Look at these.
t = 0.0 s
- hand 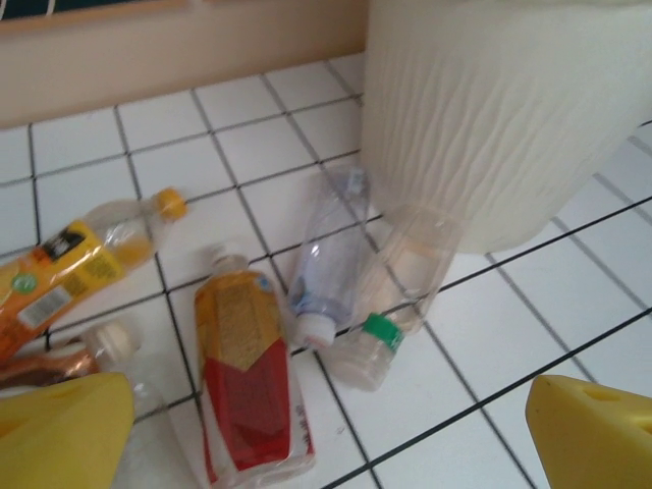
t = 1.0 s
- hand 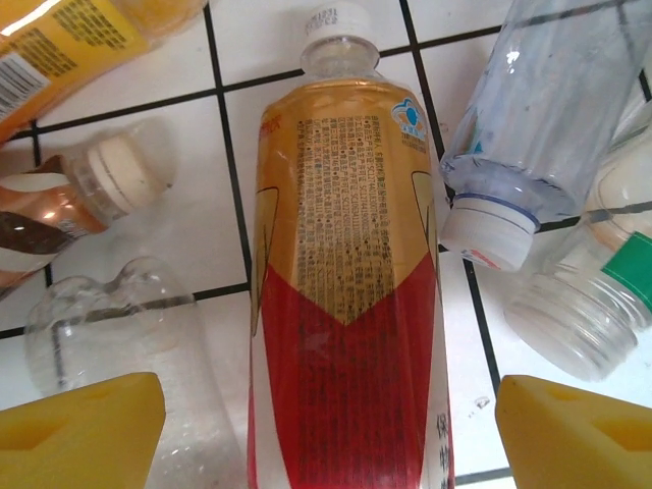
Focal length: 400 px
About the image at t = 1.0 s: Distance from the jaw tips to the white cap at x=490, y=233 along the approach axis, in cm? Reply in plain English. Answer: 6 centimeters.
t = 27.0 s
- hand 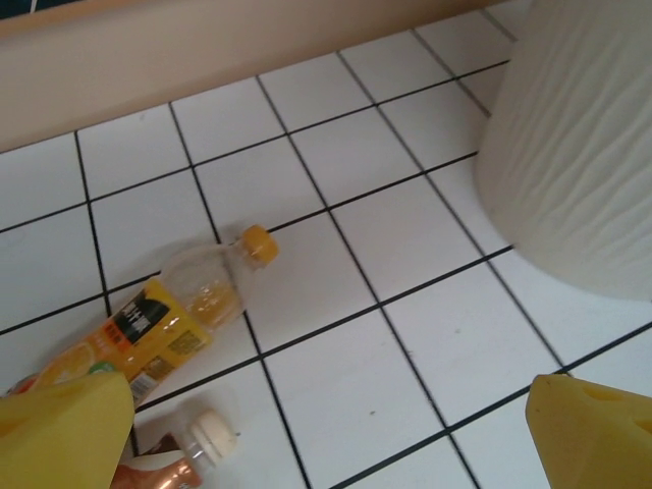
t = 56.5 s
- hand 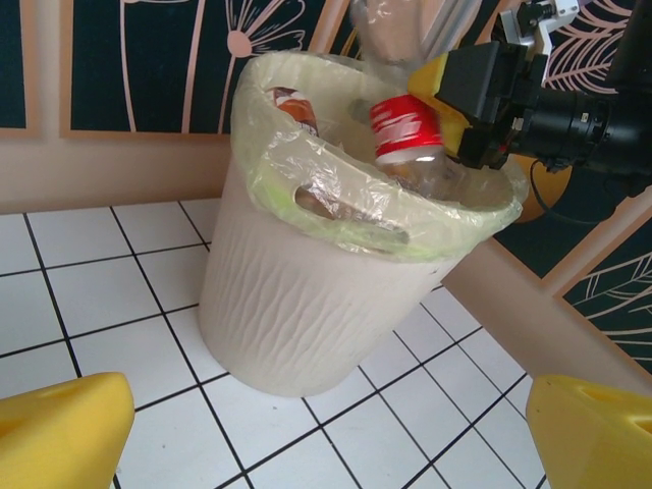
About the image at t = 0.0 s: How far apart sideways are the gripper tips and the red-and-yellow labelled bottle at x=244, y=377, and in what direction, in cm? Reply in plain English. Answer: Estimate: 5 centimeters left.
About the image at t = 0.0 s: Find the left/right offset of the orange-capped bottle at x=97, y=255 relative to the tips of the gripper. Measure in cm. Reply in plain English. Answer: Around 18 centimeters left.
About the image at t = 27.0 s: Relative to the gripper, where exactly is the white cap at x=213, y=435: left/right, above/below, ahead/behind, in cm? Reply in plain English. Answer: 7 centimeters left, 14 centimeters down and 10 centimeters forward, relative to the hand.
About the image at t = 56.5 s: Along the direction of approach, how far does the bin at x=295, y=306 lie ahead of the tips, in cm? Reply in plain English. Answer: 20 centimeters.
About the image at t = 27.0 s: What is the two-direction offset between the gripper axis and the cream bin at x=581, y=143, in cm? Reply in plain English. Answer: Correction is 14 centimeters right and 2 centimeters up.
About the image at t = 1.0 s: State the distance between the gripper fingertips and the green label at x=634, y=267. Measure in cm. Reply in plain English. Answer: Looks like 11 centimeters.
